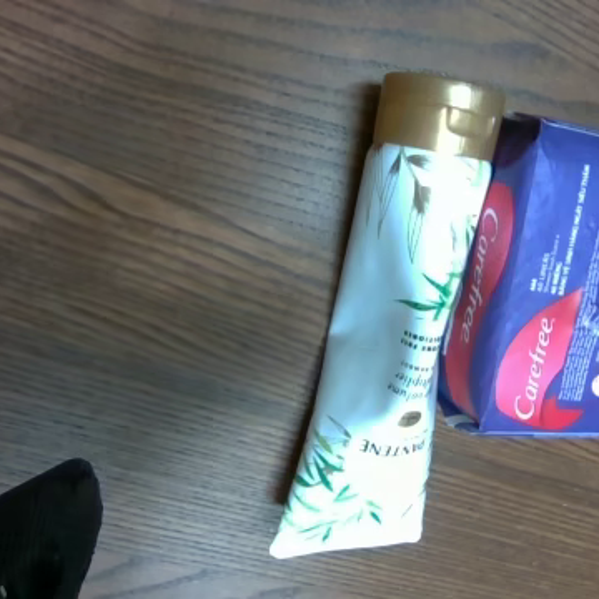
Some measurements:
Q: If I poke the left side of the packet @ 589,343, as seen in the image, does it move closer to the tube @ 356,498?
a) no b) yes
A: a
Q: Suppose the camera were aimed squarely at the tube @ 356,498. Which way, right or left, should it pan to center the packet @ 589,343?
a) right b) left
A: a
